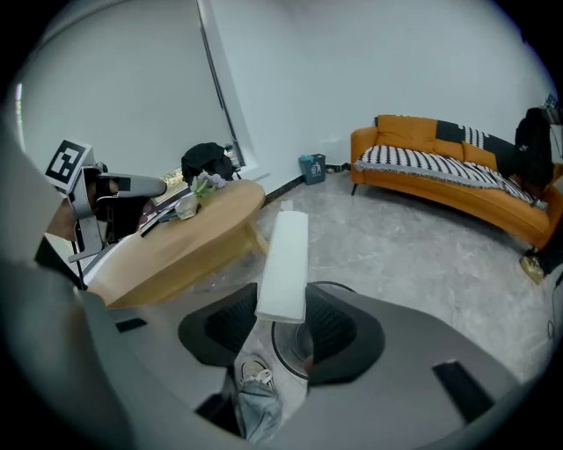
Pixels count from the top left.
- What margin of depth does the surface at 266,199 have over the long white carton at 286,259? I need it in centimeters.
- 118.0 cm
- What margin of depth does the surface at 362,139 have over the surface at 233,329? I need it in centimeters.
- 69.3 cm
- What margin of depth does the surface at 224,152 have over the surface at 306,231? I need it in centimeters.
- 83.2 cm
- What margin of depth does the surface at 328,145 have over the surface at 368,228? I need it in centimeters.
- 72.1 cm
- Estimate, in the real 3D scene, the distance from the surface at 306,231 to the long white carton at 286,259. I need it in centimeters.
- 3.1 cm
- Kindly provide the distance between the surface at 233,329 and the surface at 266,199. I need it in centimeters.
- 125.7 cm
